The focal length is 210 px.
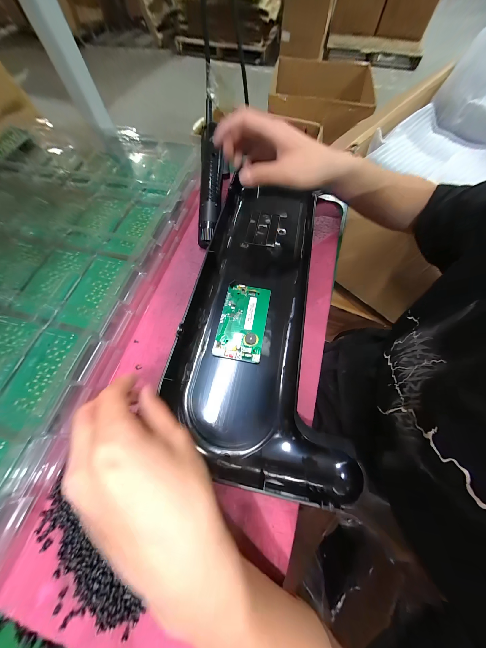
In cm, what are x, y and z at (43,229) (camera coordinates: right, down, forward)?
(-31.2, -14.7, 32.4)

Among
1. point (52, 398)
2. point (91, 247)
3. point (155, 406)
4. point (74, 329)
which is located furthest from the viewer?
point (91, 247)

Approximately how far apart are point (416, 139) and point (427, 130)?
75mm

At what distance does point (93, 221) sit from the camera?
1.091ft

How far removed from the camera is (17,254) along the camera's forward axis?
30.5 centimetres

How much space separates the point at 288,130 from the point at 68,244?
1.109 feet

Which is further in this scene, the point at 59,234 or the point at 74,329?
the point at 59,234

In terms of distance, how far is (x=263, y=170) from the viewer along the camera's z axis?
24.2cm

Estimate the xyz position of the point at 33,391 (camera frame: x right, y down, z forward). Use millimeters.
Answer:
(-226, 73, 224)

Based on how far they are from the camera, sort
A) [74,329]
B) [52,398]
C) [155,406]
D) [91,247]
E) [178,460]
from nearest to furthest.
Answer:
[178,460]
[155,406]
[52,398]
[74,329]
[91,247]

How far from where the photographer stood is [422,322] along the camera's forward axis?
319mm

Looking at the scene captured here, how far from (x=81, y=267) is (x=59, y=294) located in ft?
0.15

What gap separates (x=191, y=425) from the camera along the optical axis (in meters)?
0.23

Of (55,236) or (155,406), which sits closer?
(155,406)

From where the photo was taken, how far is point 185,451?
14.3 cm

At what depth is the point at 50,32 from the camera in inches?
13.48

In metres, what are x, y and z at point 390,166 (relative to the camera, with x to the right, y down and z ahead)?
(0.313, -0.333, 0.438)

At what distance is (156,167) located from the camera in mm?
371

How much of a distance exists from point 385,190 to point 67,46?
588mm

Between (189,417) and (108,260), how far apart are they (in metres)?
0.24

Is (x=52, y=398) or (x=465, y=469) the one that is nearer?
(x=465, y=469)

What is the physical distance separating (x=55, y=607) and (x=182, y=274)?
0.35 meters

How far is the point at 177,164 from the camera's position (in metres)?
0.38
